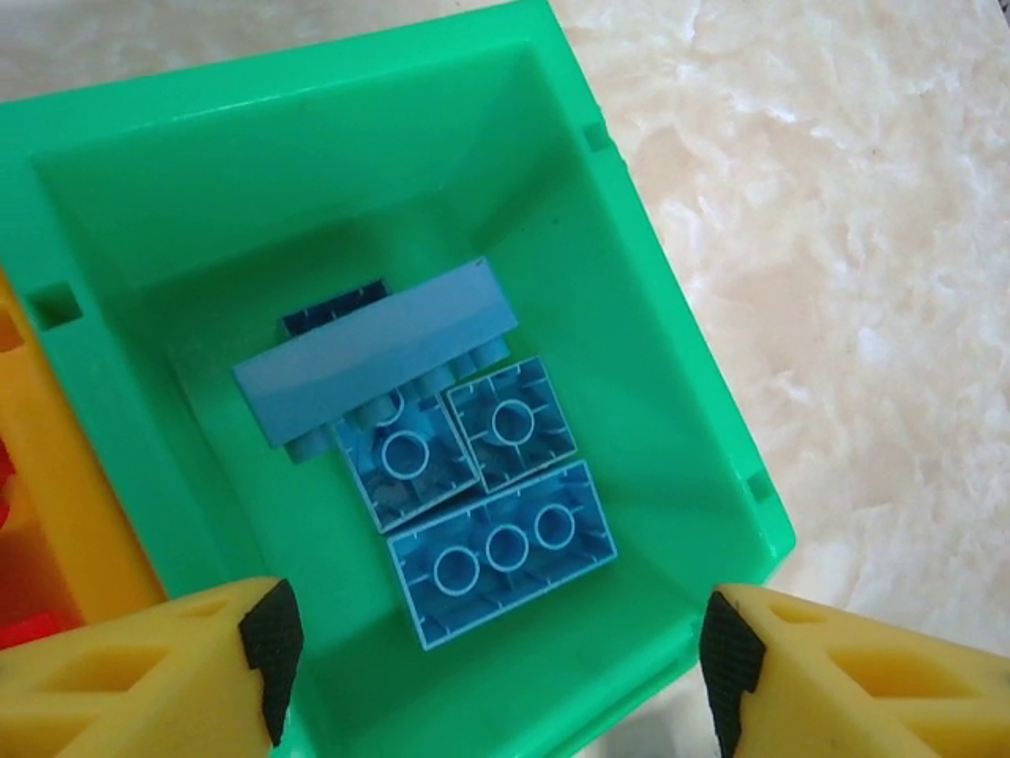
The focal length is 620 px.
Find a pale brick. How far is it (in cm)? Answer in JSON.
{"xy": [377, 352], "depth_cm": 13.8}
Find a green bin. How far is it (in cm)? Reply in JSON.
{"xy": [316, 174], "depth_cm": 15.6}
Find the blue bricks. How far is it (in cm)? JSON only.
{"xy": [502, 551], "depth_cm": 17.7}
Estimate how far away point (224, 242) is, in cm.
17.1
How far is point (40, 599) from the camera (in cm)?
15.5
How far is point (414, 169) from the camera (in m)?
0.181
